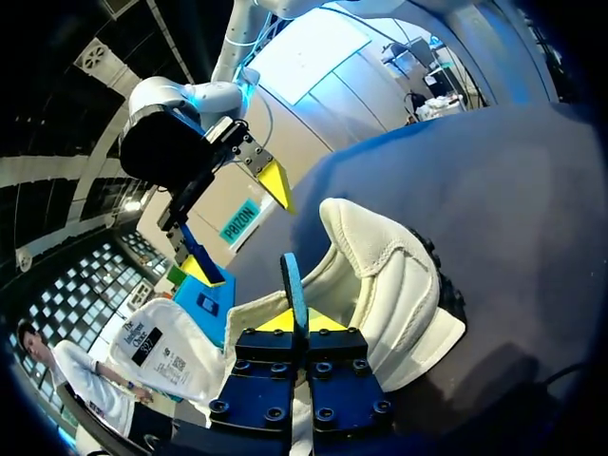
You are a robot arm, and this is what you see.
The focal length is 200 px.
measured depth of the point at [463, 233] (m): 0.146
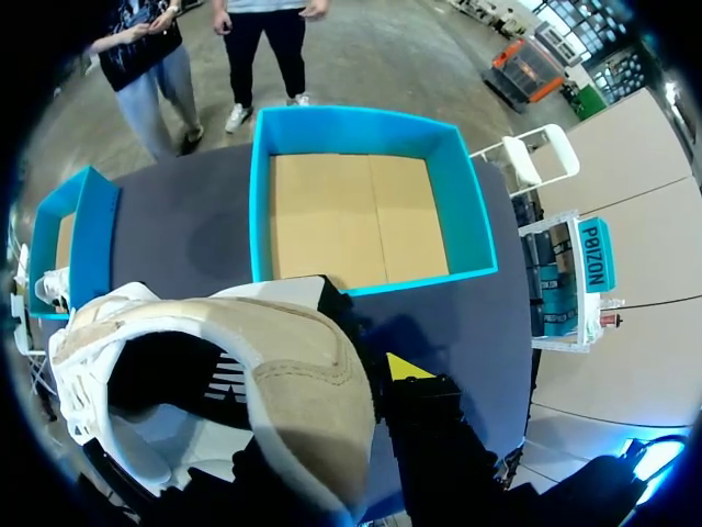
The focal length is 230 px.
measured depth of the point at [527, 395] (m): 0.533
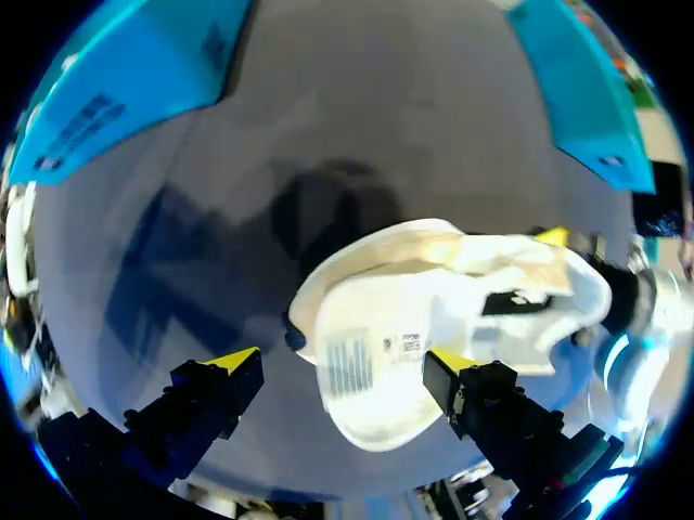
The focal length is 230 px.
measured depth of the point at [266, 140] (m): 0.159
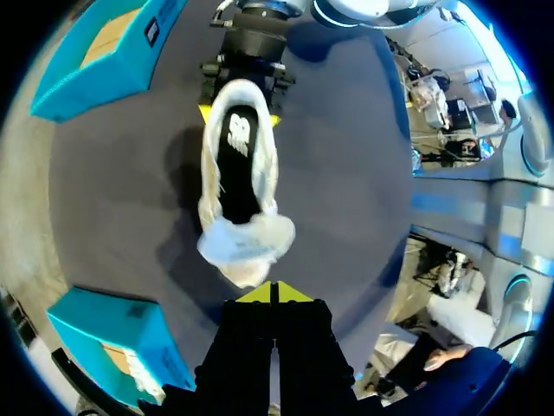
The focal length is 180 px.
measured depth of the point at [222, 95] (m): 0.181
